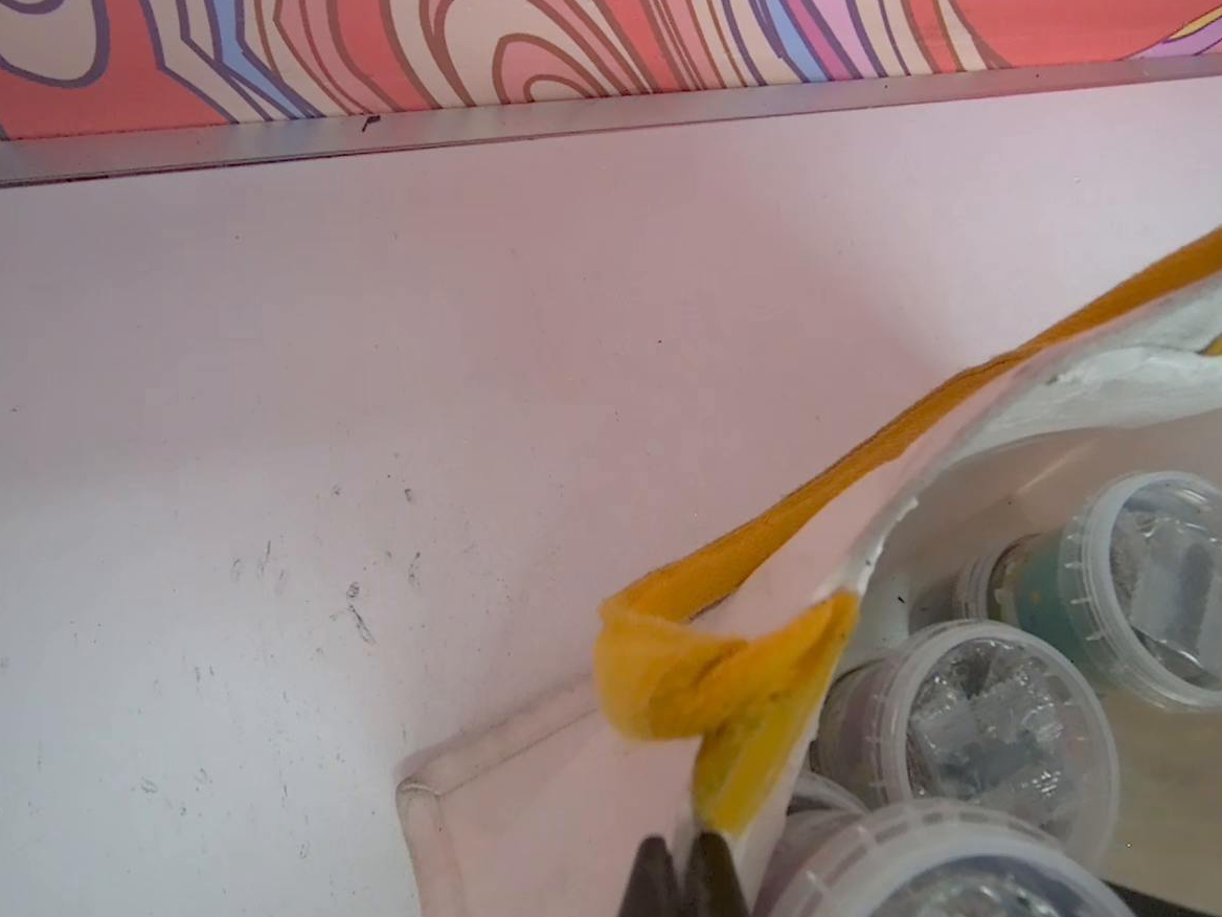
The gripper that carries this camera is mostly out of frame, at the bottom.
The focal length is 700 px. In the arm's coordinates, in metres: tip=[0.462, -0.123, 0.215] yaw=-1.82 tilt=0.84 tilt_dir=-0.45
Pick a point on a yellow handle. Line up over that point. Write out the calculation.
Yellow handle: pixel (681, 683)
Spot straight below the gripper: (560, 800)
Gap right in the picture ~ 0.001 m
Gap up in the picture ~ 0.025 m
Picture right, in the arm's axes = (cos(yaw), sin(yaw)) = (cos(-1.82), sin(-1.82)) = (-0.247, -0.969)
Picture up, in the arm's axes = (-sin(yaw), cos(yaw)) = (0.969, -0.247)
Move = gap right * picture right + gap up * picture up = 0.001 * (-0.247, -0.969) + 0.025 * (0.969, -0.247) = (0.024, -0.007) m
New position = tip + move = (0.462, -0.123) + (0.024, -0.007) = (0.486, -0.130) m
Distance to move = sqrt(0.024**2 + (-0.007)**2) = 0.025 m
Already lined up (within 0.02 m)? 0.025 >= 0.02, so no
